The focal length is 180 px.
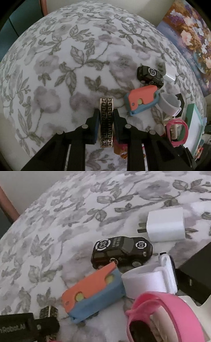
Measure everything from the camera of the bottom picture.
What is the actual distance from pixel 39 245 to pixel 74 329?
0.222 meters

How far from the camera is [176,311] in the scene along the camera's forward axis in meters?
0.077

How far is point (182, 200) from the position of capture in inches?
9.99

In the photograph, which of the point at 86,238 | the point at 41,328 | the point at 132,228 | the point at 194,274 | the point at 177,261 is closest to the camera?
the point at 194,274

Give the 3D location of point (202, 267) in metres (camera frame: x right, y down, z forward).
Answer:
(0.078, 0.006, 0.133)

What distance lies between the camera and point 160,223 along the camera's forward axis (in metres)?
0.197

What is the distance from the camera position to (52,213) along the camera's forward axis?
443mm

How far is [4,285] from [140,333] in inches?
13.53

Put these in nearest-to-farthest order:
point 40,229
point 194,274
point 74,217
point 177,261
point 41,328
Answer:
point 194,274 → point 41,328 → point 177,261 → point 74,217 → point 40,229

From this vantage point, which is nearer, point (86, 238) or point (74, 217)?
point (86, 238)

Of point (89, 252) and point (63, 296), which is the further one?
point (89, 252)

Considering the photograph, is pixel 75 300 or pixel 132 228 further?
pixel 132 228

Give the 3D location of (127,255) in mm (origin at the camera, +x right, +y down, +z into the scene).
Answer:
(24, -1, 197)

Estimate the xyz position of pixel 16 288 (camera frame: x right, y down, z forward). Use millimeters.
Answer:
(-164, 45, 300)

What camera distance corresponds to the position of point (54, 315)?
0.202m

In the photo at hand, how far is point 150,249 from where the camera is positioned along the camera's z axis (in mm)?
197

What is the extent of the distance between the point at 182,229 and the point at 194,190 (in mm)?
130

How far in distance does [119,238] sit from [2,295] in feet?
0.876

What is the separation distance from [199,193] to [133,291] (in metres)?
0.213

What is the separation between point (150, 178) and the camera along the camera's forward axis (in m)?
0.352

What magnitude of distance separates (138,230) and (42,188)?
0.918 metres

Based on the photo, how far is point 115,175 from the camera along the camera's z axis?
1.455 ft

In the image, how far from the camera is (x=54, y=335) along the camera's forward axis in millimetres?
185
